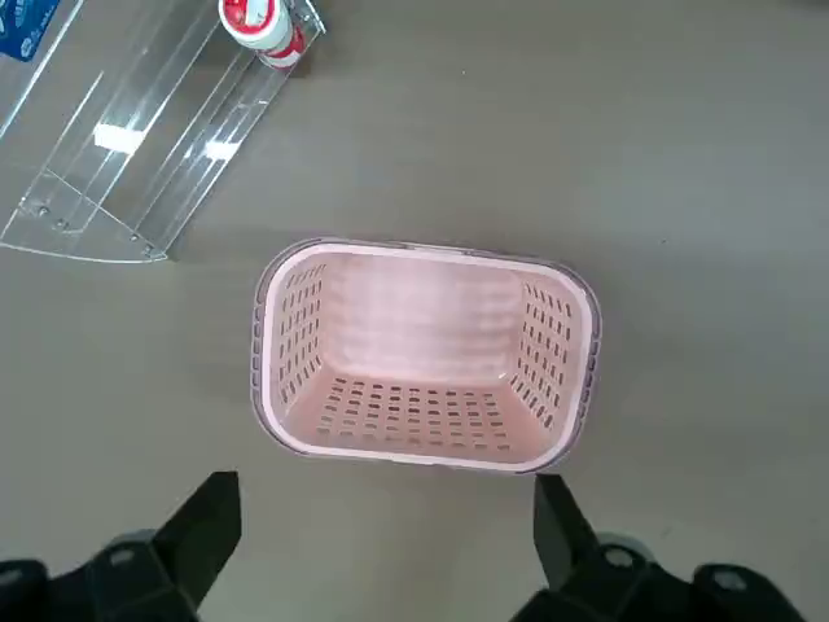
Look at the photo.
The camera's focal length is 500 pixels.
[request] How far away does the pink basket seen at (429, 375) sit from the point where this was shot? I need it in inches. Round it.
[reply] 24 inches
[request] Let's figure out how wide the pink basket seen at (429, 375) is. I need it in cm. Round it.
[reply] 20 centimeters
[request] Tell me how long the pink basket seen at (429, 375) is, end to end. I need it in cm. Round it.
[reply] 30 centimeters
